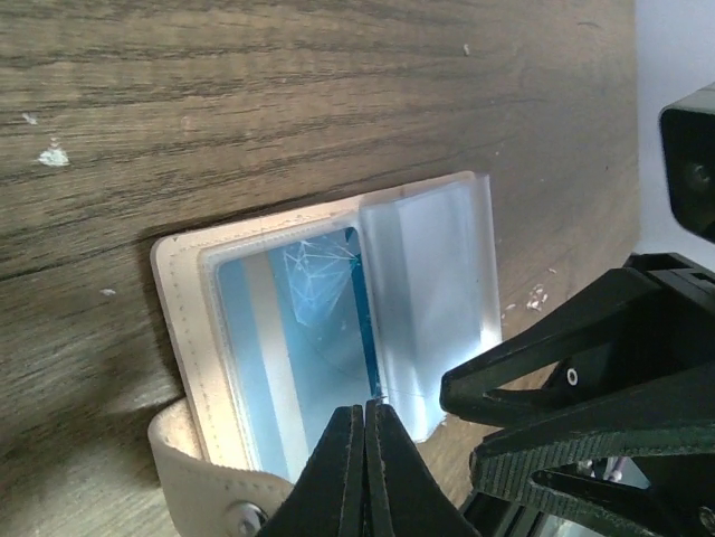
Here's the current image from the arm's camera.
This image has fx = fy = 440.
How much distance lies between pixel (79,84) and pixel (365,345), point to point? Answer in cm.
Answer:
Measured in 3D, the distance from pixel (79,84) to pixel (365,345) is 11.1 centimetres.
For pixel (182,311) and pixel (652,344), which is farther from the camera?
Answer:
Of pixel (182,311) and pixel (652,344), the one sitting further away is pixel (652,344).
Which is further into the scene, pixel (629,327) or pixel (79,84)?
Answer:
Of pixel (629,327) and pixel (79,84), the more remote from the camera is pixel (629,327).
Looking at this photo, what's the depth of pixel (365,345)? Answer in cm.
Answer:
Seen from the camera, pixel (365,345) lies at a depth of 15.6 centimetres.
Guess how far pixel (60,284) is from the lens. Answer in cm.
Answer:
In this image, the depth of pixel (60,284) is roughly 9.2 centimetres.
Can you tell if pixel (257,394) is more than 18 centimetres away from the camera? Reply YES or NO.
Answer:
NO
